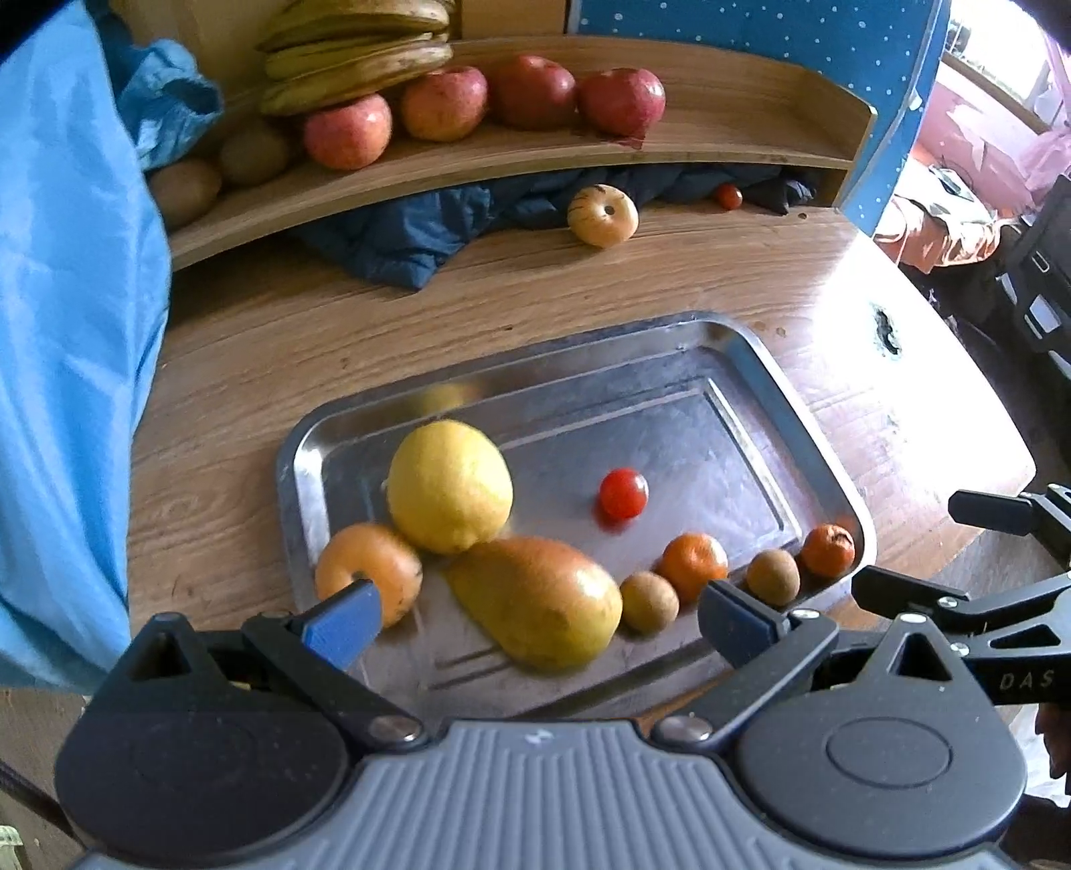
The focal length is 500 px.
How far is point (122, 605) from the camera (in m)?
0.201
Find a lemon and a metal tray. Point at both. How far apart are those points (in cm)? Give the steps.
Lemon: at (448, 478), depth: about 20.1 cm
Metal tray: at (686, 400), depth: about 29.1 cm
Difference in the image plane: about 13.3 cm
Depth difference = 29.1 - 20.1 = 9.0 cm
Total distance = sqrt(difference in the image plane^2 + depth difference^2) = sqrt(13.3^2 + 9.0^2) = 16.1 cm
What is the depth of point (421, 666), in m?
0.213
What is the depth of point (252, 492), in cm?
24.6
